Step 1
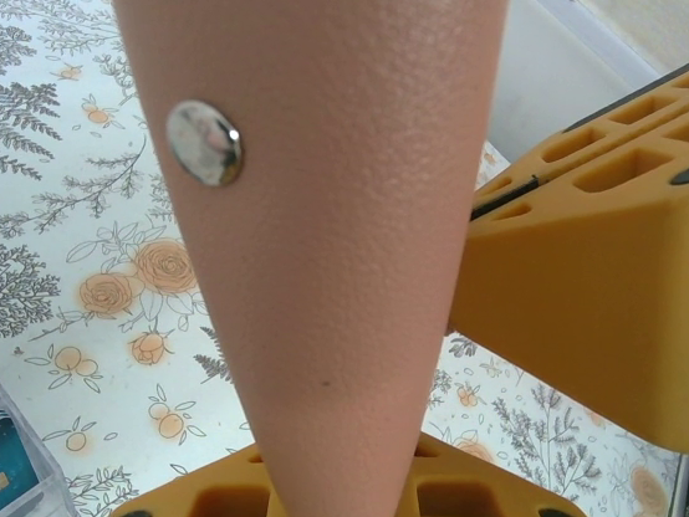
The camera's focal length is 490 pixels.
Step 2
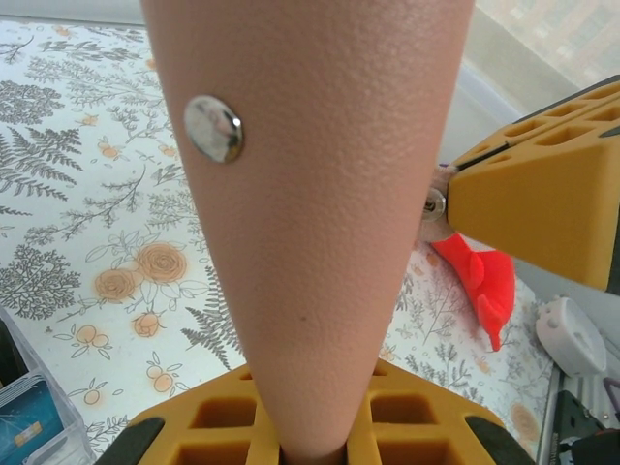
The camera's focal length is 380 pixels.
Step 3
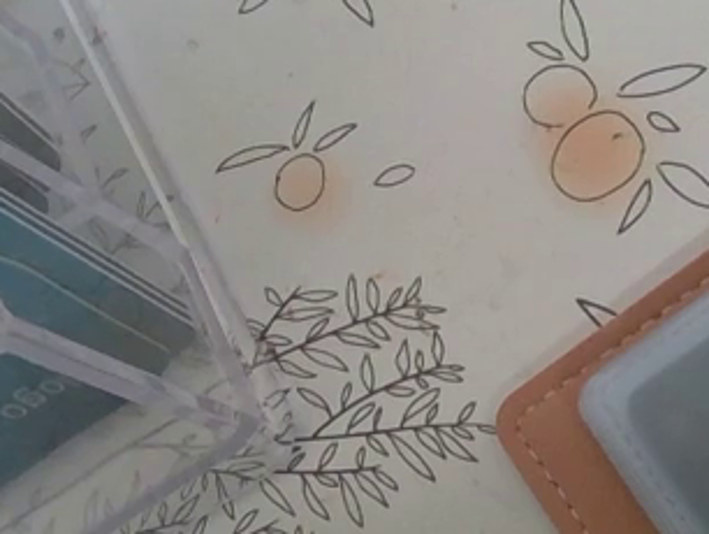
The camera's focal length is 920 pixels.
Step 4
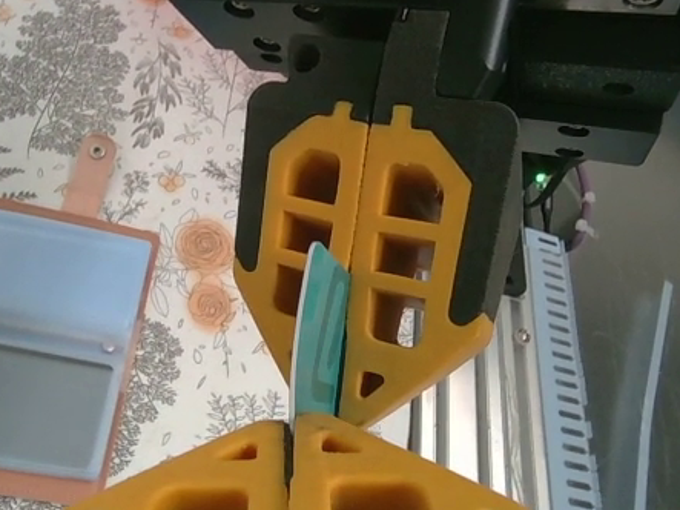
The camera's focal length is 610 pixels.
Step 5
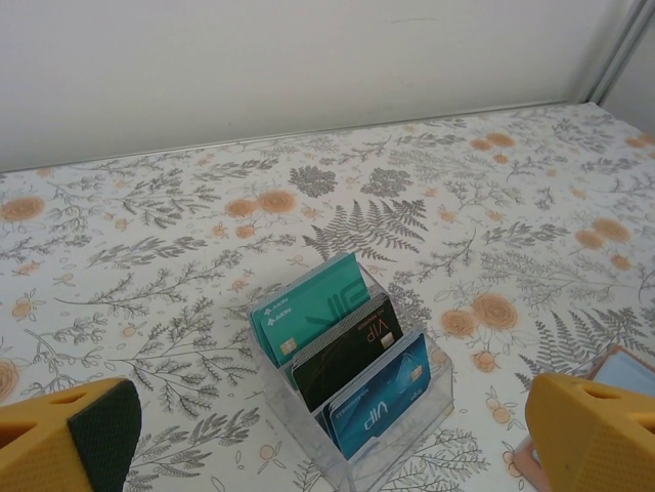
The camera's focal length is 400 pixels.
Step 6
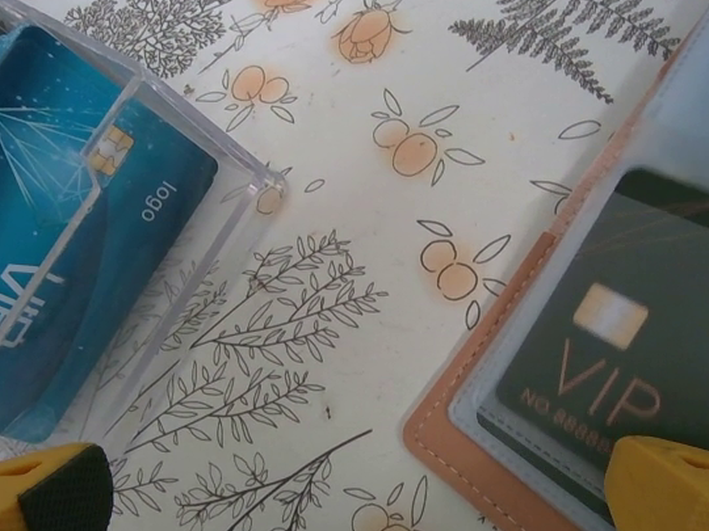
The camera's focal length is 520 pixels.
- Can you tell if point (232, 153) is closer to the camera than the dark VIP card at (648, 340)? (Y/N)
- N
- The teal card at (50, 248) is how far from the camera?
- Roughly 0.124 meters
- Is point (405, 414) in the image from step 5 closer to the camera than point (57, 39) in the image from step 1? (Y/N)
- Y
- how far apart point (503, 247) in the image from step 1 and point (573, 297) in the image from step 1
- Roughly 0.012 meters
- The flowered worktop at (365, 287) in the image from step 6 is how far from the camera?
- Roughly 0.131 meters
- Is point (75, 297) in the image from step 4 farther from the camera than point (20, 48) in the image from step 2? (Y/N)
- N
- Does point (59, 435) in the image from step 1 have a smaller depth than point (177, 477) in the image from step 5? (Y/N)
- Y
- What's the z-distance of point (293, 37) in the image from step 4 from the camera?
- Roughly 0.121 meters
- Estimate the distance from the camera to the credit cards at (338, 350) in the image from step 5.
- Roughly 0.264 meters
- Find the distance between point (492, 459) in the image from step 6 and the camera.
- Roughly 0.111 meters
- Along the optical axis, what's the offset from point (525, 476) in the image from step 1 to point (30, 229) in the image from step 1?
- Roughly -0.070 meters
